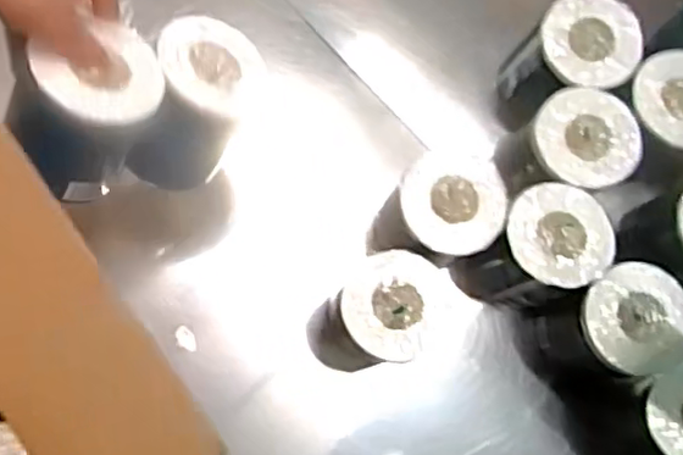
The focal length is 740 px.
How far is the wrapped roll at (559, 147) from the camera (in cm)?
70.5
